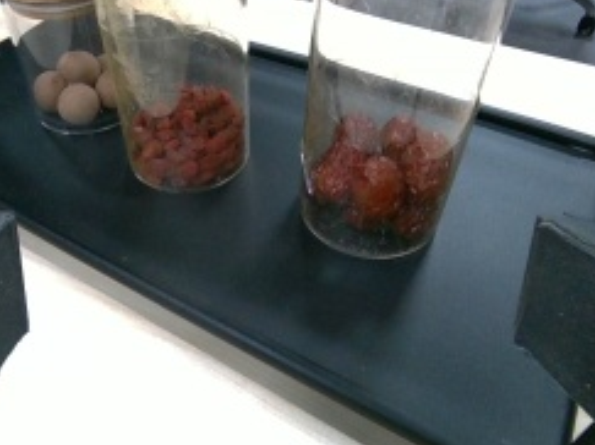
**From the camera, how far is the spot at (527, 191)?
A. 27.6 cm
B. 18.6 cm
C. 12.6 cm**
A

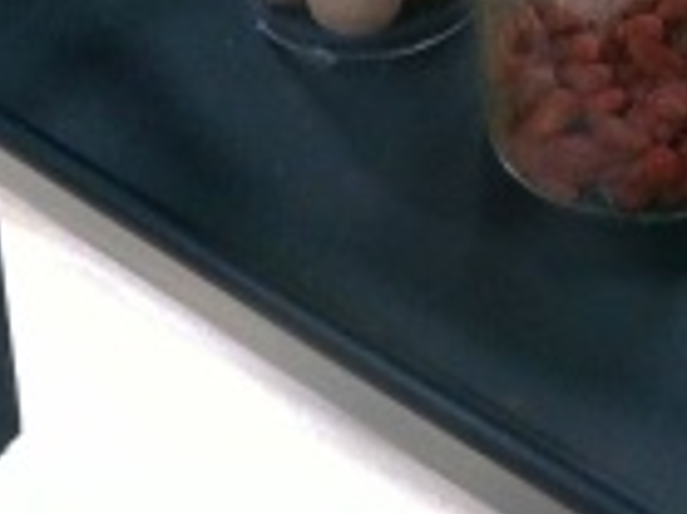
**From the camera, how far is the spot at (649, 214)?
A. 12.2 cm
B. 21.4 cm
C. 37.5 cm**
B

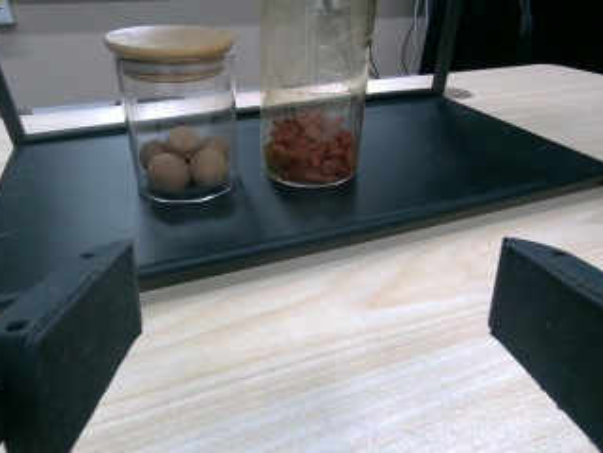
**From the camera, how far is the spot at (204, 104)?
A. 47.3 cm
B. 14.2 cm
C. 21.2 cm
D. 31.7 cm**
C

